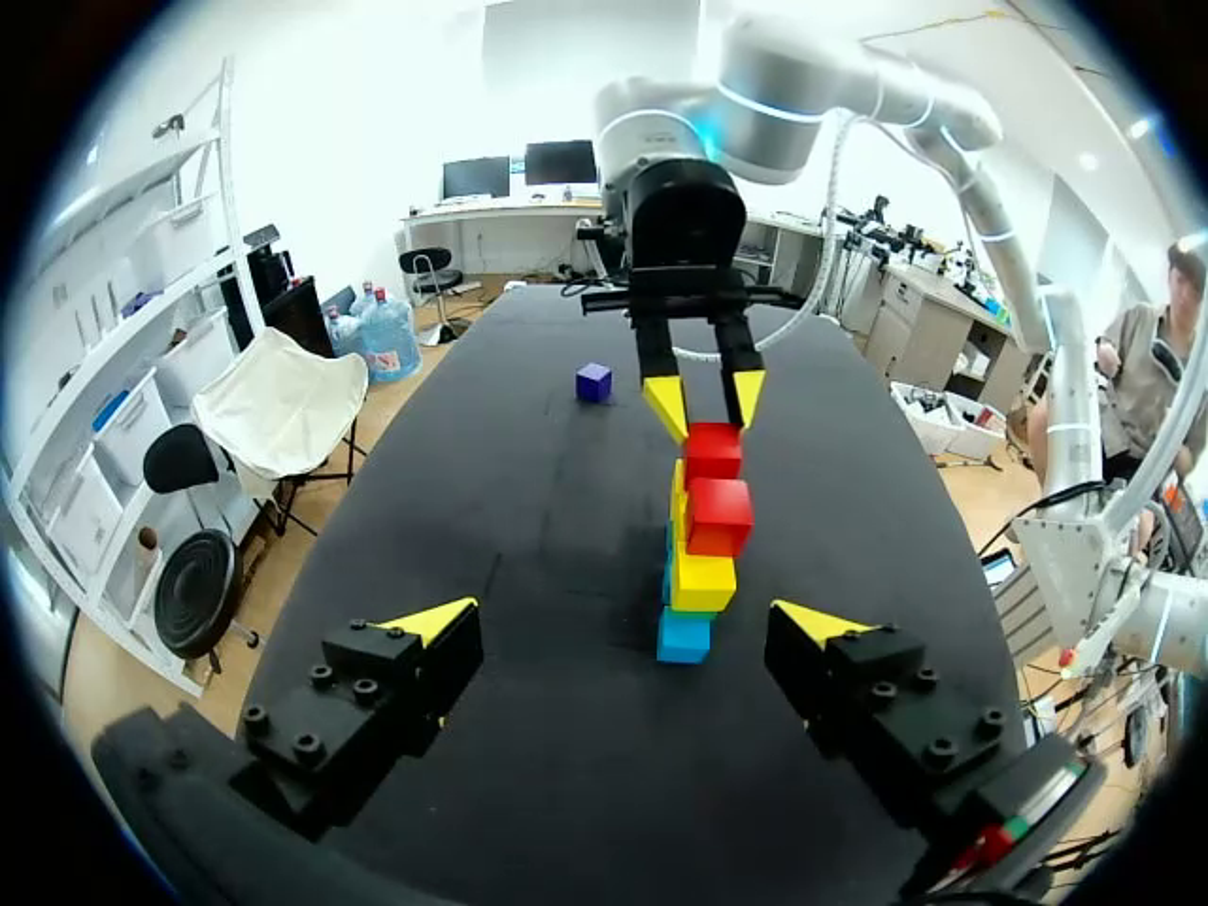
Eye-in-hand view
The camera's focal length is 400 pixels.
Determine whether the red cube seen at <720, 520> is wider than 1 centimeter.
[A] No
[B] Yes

B

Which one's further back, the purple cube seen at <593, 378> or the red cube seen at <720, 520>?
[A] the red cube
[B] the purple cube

B

